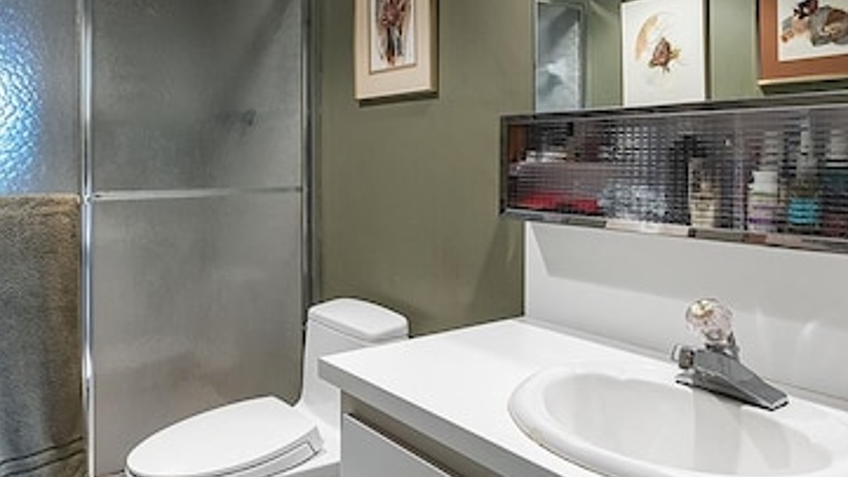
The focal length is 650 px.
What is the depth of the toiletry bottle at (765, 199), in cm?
110.8
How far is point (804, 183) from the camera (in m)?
1.06
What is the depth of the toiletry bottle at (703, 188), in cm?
119.2
